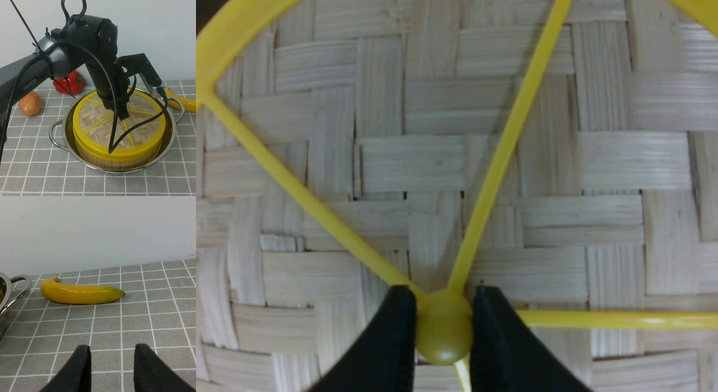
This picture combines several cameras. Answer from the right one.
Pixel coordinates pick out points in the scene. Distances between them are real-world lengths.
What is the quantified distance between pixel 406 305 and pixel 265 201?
51 mm

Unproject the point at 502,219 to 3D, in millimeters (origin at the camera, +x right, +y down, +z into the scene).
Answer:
(11, 6, 121)

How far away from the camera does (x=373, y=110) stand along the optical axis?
12.3 cm

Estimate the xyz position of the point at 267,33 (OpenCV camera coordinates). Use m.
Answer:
(-0.050, -0.043, 0.128)

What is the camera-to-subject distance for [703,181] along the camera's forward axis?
120 millimetres

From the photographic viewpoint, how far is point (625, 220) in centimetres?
12.1

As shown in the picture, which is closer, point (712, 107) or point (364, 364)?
point (364, 364)

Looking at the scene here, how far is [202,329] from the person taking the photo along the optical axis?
0.439 feet

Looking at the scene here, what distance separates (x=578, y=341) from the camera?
0.12 m

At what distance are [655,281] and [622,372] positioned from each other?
0.02 metres

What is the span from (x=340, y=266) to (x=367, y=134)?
0.03m

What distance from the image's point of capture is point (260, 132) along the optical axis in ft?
0.42

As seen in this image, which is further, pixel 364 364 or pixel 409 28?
pixel 409 28

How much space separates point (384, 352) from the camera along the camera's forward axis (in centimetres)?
8.4

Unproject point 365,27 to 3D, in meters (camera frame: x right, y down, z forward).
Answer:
(-0.023, -0.043, 0.124)

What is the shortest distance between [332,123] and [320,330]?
2.13 inches

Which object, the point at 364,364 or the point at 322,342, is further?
the point at 322,342

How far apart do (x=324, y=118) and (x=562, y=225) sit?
6.6 centimetres

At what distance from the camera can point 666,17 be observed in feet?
0.40

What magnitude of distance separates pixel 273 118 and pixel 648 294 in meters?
0.10

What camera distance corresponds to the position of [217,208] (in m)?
0.13
